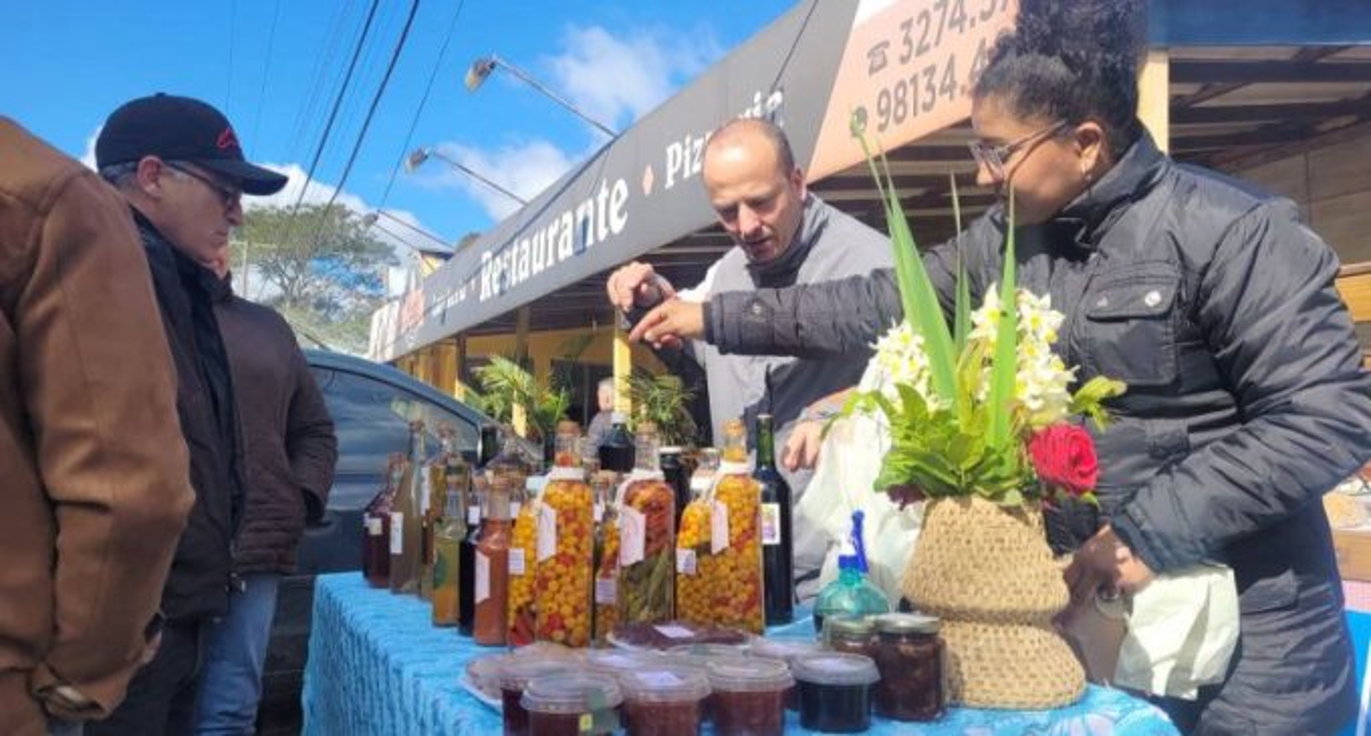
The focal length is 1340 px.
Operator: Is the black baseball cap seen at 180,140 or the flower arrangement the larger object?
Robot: flower arrangement
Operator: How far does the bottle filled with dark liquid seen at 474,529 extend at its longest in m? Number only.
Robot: 0.29
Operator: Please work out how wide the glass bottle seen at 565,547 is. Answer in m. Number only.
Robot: 0.07
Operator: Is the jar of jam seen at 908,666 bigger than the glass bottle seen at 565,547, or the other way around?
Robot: glass bottle
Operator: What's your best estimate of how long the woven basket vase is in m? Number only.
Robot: 0.24
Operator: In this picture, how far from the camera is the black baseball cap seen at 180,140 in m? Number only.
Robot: 2.15
